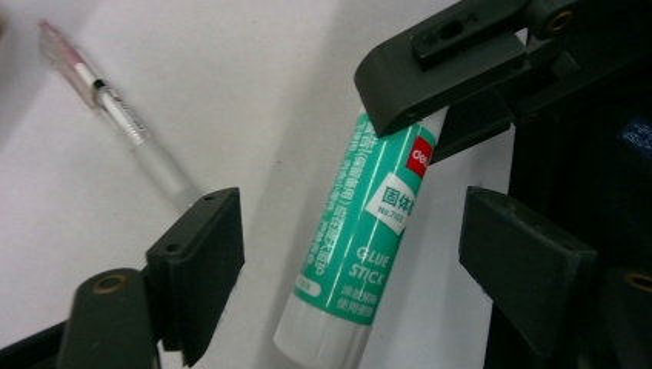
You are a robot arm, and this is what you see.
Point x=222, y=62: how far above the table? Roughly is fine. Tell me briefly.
It's 0cm up.

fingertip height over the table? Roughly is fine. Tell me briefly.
I'd estimate 4cm.

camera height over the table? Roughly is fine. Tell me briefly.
The camera is at 15cm.

